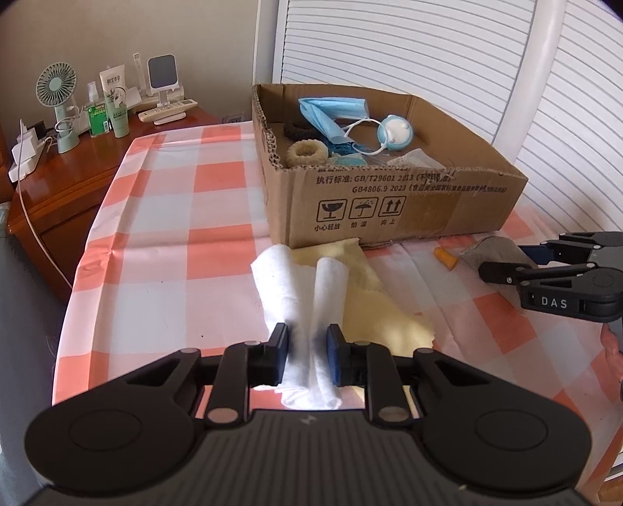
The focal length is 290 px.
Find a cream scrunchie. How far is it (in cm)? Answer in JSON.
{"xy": [310, 151], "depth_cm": 28.2}
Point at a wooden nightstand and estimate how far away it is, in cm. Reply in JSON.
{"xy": [63, 194], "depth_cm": 35.2}
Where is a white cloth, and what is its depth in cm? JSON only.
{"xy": [306, 297], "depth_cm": 16.0}
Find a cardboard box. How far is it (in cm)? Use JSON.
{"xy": [379, 204], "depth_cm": 20.6}
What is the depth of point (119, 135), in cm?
47.2
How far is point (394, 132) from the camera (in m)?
0.318
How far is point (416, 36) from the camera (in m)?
0.439
